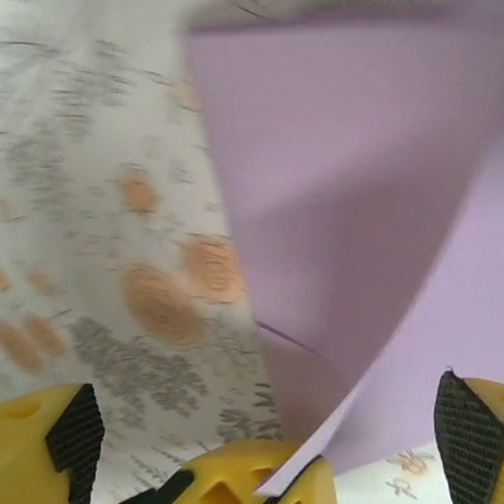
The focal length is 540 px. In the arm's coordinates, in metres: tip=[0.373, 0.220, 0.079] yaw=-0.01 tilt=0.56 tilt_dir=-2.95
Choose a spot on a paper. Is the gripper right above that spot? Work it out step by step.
Paper: at (396, 175)
Where the gripper would land: (395, 223)
Gap right in the image ≈ -0.001 m
Gap up in the image ≈ 0.014 m
Image right, in the arm's axes = (cos(yaw), sin(yaw)) = (cos(-0.01), sin(-0.01)) = (1.000, -0.010)
Image up, in the arm's axes = (-sin(yaw), cos(yaw)) = (0.010, 1.000)
Move = gap right × image right + gap up × image up = -0.001 × (1.000, -0.010) + 0.014 × (0.010, 1.000) = (-0.001, 0.014) m
Goal = tip + move = (0.373, 0.220) + (-0.001, 0.014) = (0.372, 0.234) m
Length of the move = √((-0.001)² + 0.014²) = 0.014 m
Lined up (within 0.02 m)? 0.014 < 0.02, so yes
